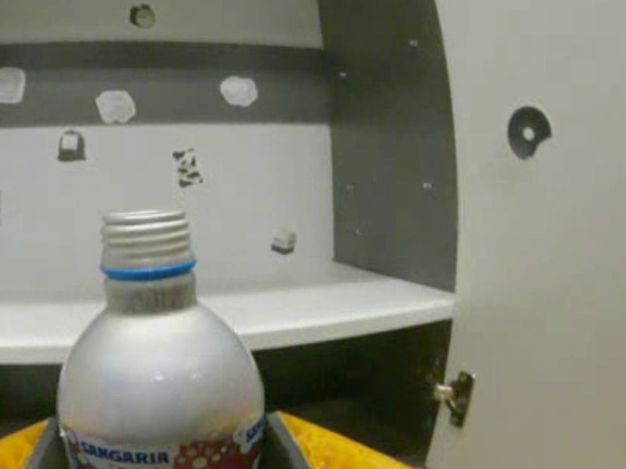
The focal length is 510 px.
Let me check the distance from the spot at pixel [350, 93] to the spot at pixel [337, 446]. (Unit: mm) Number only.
534

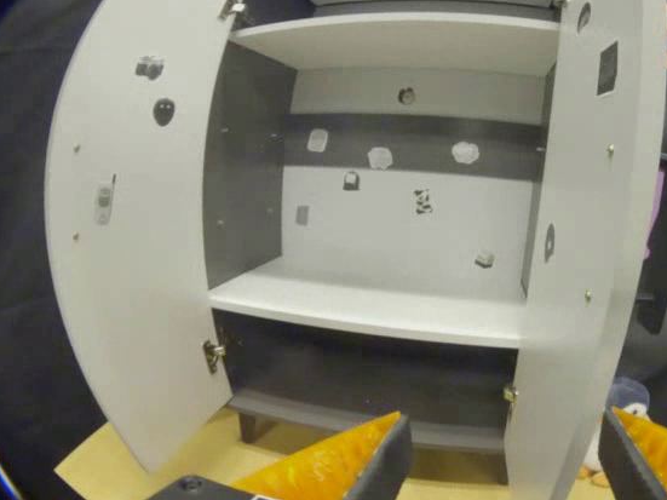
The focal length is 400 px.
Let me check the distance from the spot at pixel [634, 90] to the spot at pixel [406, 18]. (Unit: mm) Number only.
386

